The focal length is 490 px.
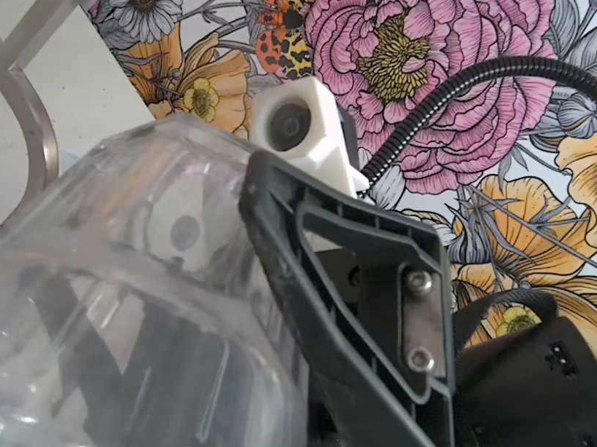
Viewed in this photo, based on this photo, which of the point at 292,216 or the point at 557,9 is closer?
the point at 292,216

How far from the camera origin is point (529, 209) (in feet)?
2.116

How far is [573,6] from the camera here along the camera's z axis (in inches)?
22.55

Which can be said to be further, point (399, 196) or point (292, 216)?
point (399, 196)

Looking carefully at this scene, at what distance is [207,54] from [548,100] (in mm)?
461

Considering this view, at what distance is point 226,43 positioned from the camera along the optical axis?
698mm

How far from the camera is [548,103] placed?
1.990 ft

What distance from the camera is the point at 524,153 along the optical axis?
62.9cm

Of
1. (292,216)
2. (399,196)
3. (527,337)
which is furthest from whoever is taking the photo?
(399,196)

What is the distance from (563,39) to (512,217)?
0.691 feet

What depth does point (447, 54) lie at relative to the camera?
623 millimetres

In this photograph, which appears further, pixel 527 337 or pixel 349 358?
pixel 527 337

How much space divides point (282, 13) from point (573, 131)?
1.307ft

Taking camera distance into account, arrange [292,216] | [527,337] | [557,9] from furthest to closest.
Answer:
[557,9], [527,337], [292,216]

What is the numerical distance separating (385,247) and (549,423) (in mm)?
113

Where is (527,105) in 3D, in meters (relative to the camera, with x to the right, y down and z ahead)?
(0.283, -0.138, 0.614)

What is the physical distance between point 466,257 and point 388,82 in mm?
247

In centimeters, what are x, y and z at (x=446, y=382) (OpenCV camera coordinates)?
(3.7, 3.7, 12.8)

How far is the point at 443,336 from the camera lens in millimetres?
134

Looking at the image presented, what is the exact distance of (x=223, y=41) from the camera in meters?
0.698

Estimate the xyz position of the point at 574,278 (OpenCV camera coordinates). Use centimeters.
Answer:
(35.6, 6.5, 65.2)

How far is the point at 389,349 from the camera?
0.128 meters

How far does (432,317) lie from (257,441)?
0.055 metres
